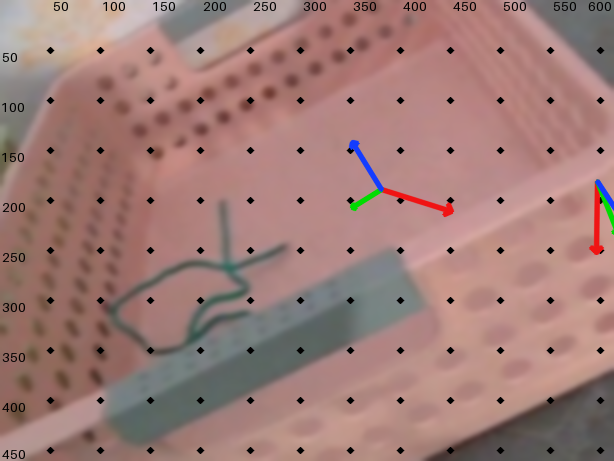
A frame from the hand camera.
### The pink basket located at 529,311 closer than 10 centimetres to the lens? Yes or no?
No

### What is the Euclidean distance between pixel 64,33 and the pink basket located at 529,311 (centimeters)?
Around 32.9 centimetres

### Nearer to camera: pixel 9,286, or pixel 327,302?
Pixel 327,302

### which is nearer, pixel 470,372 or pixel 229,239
Pixel 470,372

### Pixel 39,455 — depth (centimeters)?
Around 20.8 centimetres

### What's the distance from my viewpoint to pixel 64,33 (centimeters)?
Around 44.6 centimetres

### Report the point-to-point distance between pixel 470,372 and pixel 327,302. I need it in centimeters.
Around 5.7 centimetres

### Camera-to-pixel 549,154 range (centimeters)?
Around 28.4 centimetres

